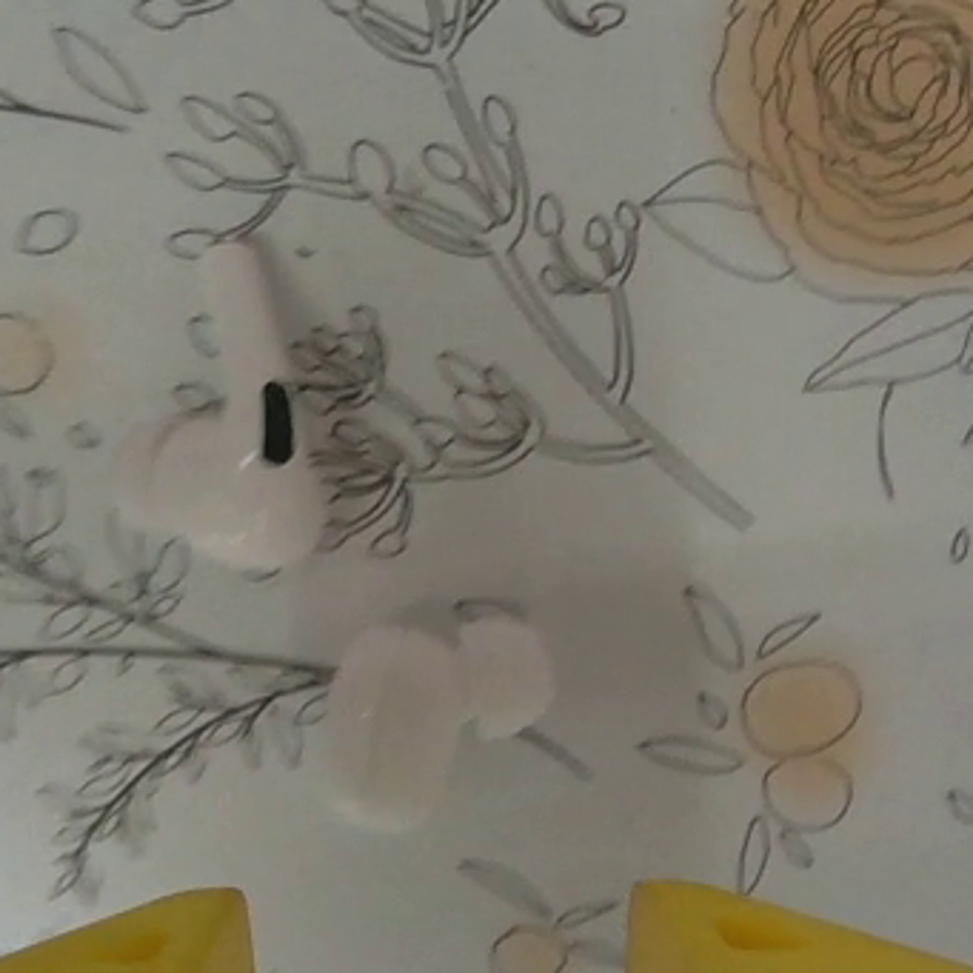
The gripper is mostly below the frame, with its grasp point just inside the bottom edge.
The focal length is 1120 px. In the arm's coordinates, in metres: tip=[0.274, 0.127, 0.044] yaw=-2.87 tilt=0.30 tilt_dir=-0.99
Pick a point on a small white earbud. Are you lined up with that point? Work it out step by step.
Small white earbud: pixel (420, 706)
Going straight down, the gripper lands at: (464, 787)
Error right in the picture ≈ -0.005 m
Error up in the picture ≈ 0.010 m
Picture right, in the arm's axes = (cos(yaw), sin(yaw)) = (cos(-2.87), sin(-2.87)) = (-0.963, -0.268)
Picture up, in the arm's axes = (-sin(yaw), cos(yaw)) = (0.268, -0.963)
Move = error right × picture right + error up × picture up = -0.005 × (-0.963, -0.268) + 0.010 × (0.268, -0.963) = (0.007, -0.008) m
Goal = tip + move = (0.274, 0.127) + (0.007, -0.008) = (0.281, 0.119) m
Length of the move = √(0.007² + (-0.008)²) = 0.011 m
Lined up (within 0.02 m)? 0.011 < 0.02, so yes
